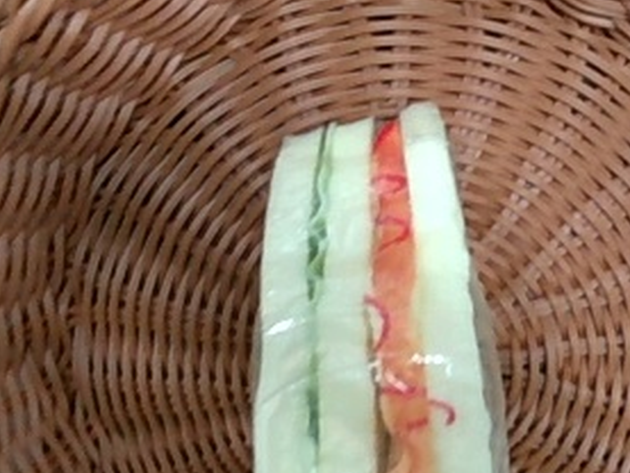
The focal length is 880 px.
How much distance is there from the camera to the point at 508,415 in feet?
0.875

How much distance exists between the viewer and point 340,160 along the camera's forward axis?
229 mm

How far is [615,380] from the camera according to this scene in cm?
26.2

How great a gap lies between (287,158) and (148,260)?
6.3 centimetres

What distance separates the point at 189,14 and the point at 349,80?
48mm

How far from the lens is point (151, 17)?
24.0 cm

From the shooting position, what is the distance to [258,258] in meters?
0.264

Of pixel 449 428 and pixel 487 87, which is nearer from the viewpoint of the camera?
pixel 449 428

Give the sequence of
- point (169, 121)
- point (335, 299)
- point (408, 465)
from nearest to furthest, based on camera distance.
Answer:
point (408, 465), point (335, 299), point (169, 121)

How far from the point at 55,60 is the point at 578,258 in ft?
0.513

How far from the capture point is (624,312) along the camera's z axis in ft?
0.849

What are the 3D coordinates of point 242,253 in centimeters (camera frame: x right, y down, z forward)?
(-2.1, 0.5, 26.5)

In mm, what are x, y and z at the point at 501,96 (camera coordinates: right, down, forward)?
(54, -40, 251)

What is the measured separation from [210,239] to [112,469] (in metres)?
0.082

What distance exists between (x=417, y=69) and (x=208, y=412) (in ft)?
0.402

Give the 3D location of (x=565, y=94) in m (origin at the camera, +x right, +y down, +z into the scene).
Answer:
(0.073, -0.041, 0.250)

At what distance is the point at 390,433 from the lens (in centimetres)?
18.5

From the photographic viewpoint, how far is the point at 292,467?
18.5 centimetres

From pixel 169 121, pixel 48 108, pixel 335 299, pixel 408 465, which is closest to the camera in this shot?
pixel 408 465

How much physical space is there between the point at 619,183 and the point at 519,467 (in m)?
0.093

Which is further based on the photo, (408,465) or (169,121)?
(169,121)

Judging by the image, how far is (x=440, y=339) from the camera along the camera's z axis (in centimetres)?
19.5

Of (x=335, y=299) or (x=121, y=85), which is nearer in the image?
(x=335, y=299)
